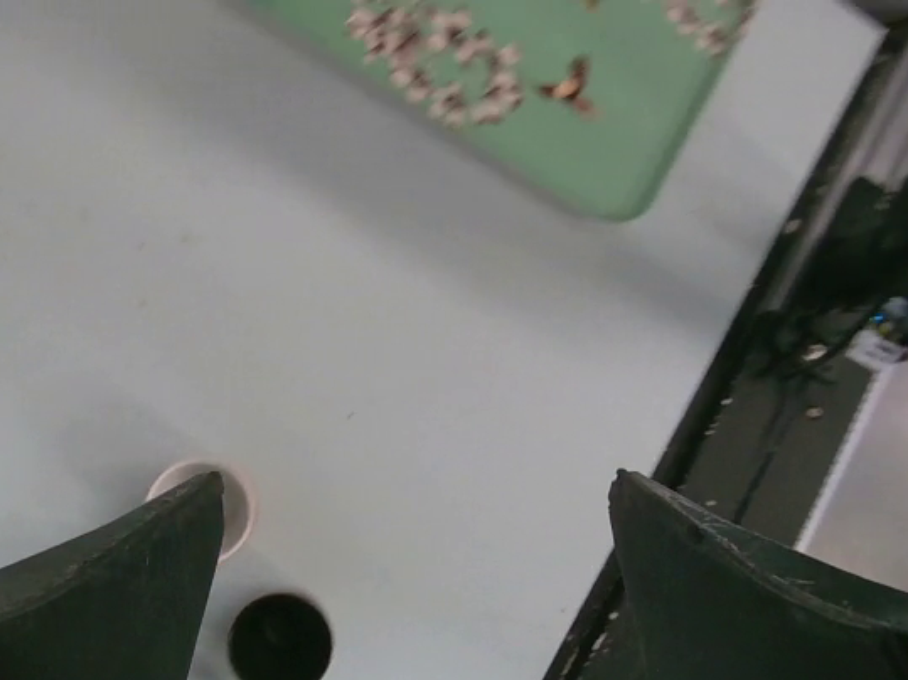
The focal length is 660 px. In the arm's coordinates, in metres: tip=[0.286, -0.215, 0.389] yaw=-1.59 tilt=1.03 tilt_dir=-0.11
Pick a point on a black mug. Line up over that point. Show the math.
Black mug: at (280, 643)
Spot straight below the gripper: (351, 499)
Error right in the picture ≈ -0.049 m
Error up in the picture ≈ -0.097 m
Picture right, in the arm's axes = (cos(yaw), sin(yaw)) = (cos(-1.59), sin(-1.59)) = (-0.019, -1.000)
Picture up, in the arm's axes = (-sin(yaw), cos(yaw)) = (1.000, -0.019)
Move = error right · picture right + error up · picture up = -0.049 · (-0.019, -1.000) + (-0.097) · (1.000, -0.019) = (-0.096, 0.051) m
Target = tip + move = (0.286, -0.215) + (-0.096, 0.051) = (0.190, -0.164) m
Distance to move = √((-0.096)² + 0.051²) = 0.109 m
Lined up to begin with (within 0.02 m)? 0.109 ≥ 0.02, so no
